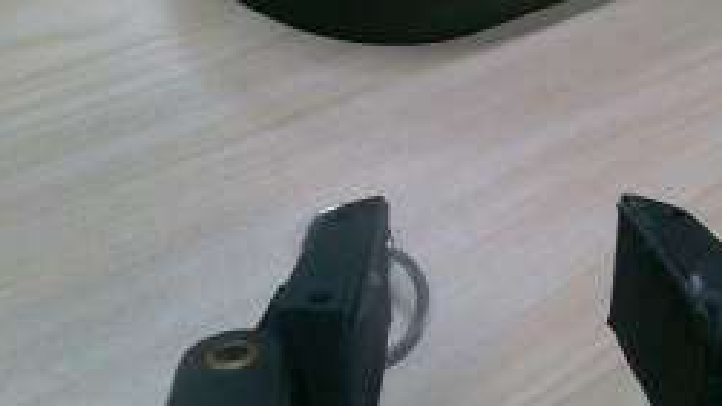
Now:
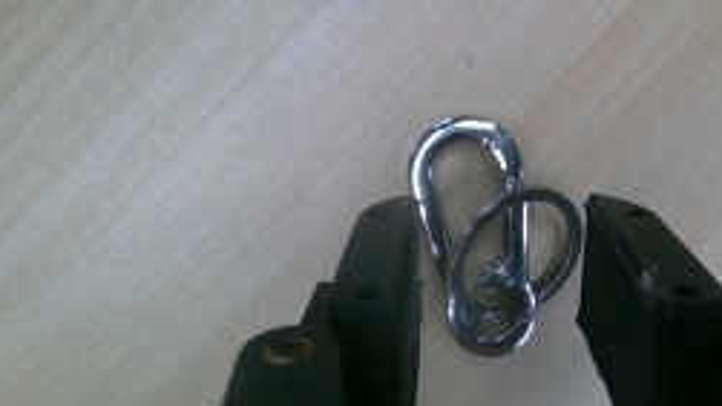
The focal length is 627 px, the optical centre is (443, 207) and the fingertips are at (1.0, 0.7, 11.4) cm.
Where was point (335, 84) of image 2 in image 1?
[250, 179]
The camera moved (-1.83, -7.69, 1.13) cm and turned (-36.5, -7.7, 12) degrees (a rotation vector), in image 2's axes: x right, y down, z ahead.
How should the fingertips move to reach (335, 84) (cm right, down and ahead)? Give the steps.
Match in image 1: (250, 179)
Lens distortion: small
With the camera's turn undone = (250, 179) rotated by (36.5, 7.7, -12) degrees = (254, -240)
Disparity in y = -240 - 84 = -324 px
Pixels from centre = -240 - 207 = -447 px
Depth = (focal length × move down - pixels from centre × move ahead) / disparity = (627 × (-7.69) - (-447) × 1.13) / (-324) = (-4821.63 - (-505.11)) / (-324) = -4316.52 / (-324) = 13.3 cm
Right of the camera = (x - centre x) × depth / focal length = (335 - 443) × 13.3 / 627 = -2.3 cm
Down from the camera = (y - centre y) × depth / focal length = (84 - 207) × 13.3 / 627 = -2.6 cm
Offset = (right, down, depth) - fingertips = (-2.3, -2.6, 13.3) - (1.0, 0.7, 11.4) = (-3.3, -3.3, 1.9) cm
Would closing now pinch that exact spot? no
